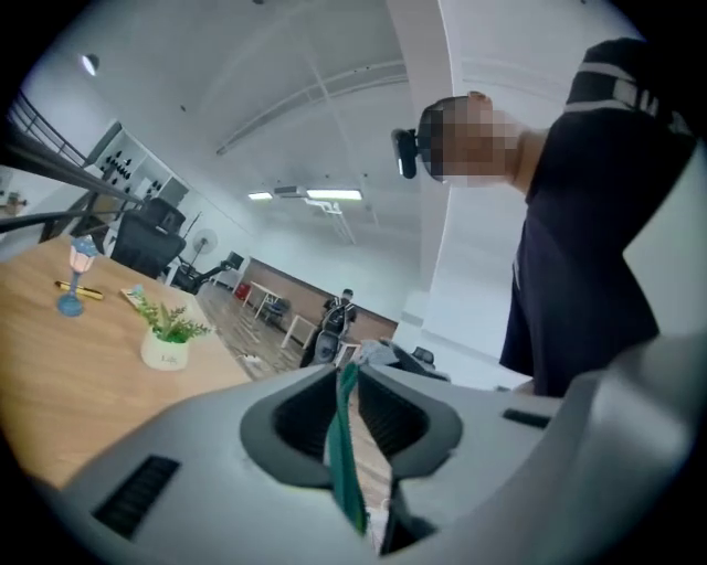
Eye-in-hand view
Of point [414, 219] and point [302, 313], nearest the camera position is point [414, 219].
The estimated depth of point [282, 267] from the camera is 4.48 m.
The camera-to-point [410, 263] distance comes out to 3.53 m.
